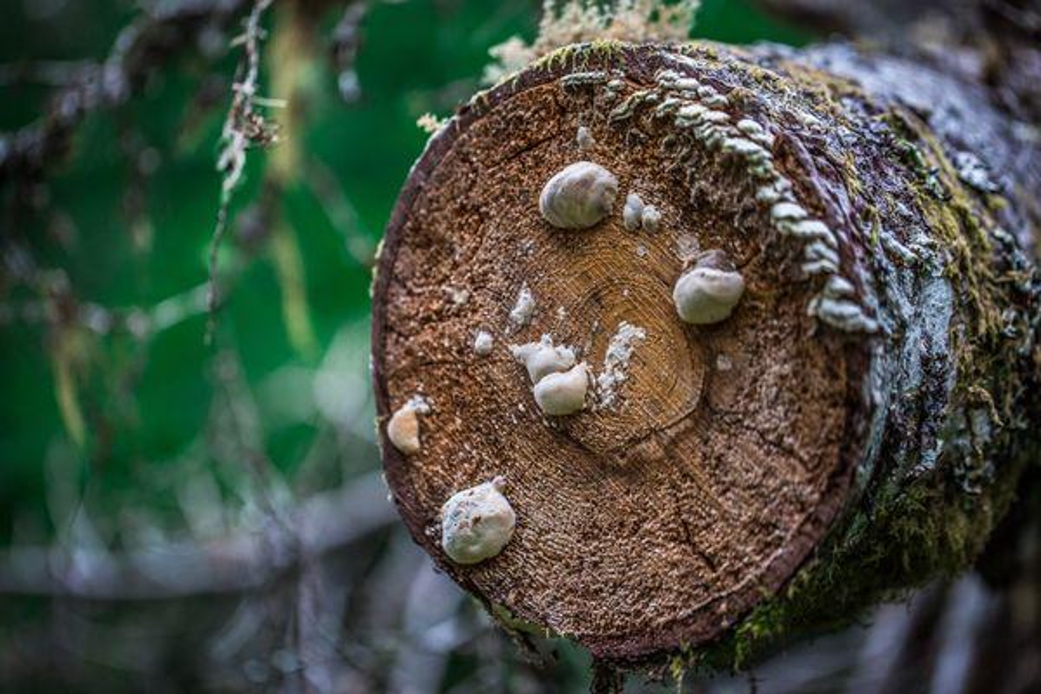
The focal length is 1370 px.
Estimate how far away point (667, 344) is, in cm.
64.4
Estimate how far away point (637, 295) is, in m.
0.65
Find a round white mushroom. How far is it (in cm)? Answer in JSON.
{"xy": [476, 523], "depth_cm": 67.3}
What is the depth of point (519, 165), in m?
0.68
